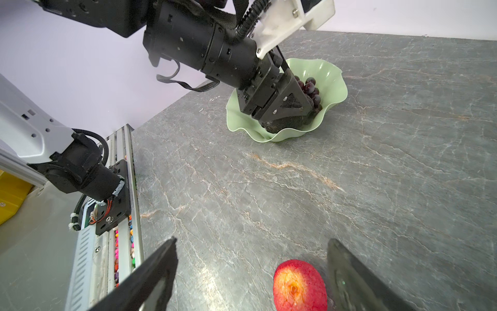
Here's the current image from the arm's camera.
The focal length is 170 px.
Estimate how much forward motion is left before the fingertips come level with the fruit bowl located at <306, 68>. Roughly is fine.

It's 14 inches.

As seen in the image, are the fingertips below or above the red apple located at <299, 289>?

In the image, the fingertips are above the red apple located at <299, 289>.

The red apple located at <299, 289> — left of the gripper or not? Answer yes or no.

No

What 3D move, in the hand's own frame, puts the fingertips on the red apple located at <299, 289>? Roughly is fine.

Shift 2 inches right, 4 inches down and 1 inch forward.

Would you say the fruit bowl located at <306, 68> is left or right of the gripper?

That's right.

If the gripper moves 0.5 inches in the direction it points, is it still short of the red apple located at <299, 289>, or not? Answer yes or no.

Yes

